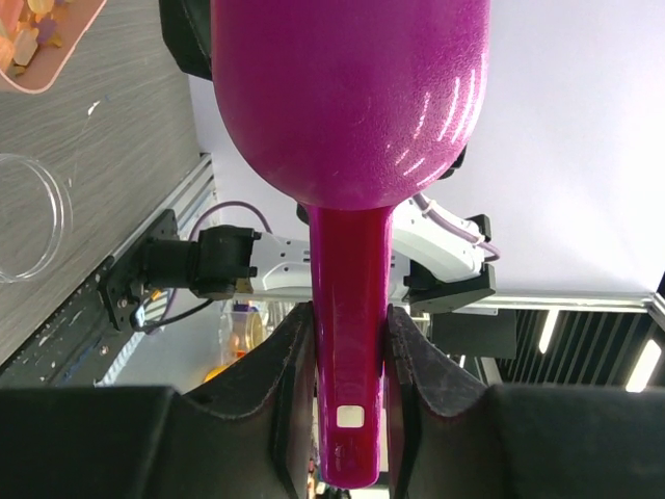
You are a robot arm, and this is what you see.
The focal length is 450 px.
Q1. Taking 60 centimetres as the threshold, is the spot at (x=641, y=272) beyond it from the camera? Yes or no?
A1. Yes.

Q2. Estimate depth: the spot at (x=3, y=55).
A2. 32.9 centimetres.

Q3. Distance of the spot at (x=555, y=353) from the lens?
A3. 312.6 centimetres.

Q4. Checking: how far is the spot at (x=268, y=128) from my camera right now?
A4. 8.4 centimetres.

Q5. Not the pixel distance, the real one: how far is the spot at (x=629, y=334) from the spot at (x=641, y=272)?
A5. 198.5 centimetres.

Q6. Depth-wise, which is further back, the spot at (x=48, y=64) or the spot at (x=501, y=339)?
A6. The spot at (x=501, y=339).

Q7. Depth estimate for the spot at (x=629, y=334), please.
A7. 251.1 centimetres.

